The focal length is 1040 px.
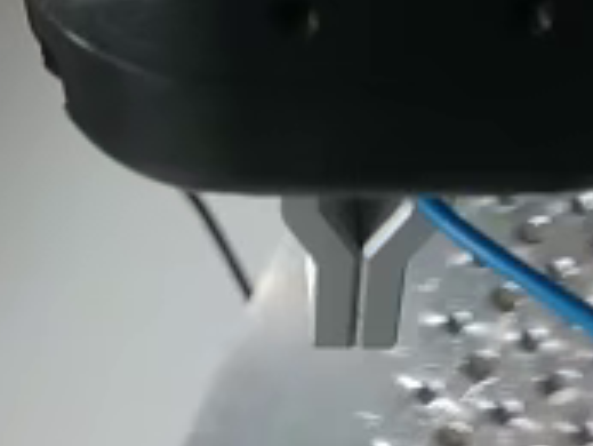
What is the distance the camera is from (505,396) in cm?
24.5

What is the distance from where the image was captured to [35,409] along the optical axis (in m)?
1.25

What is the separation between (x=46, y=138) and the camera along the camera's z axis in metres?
1.53

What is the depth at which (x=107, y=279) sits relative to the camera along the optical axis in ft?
4.34

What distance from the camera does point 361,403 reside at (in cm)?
26.1

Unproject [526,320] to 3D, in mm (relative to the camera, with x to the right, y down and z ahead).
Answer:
(56, 24, 254)

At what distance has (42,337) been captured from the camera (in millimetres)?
1314

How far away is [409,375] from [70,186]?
124.3cm

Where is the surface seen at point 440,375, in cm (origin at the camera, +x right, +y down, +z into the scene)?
(3.5, 3.8, 25.6)

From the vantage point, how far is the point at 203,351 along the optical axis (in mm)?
1196

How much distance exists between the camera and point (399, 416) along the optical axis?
10.02 inches

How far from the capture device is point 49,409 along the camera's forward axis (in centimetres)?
124.5

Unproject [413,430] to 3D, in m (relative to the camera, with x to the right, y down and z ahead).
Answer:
(0.028, 0.050, 0.250)
